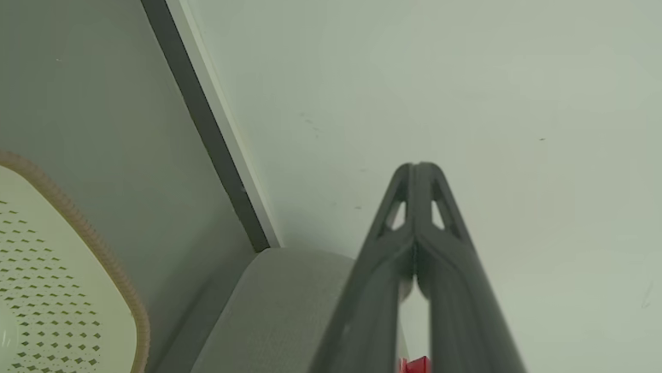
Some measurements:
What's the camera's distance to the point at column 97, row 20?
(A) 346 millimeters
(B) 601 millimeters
(B)
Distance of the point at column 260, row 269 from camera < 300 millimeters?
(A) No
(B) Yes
(A)
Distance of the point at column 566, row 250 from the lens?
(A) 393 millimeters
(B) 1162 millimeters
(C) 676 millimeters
(C)
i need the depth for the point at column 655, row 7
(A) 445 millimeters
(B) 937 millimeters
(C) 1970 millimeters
(A)
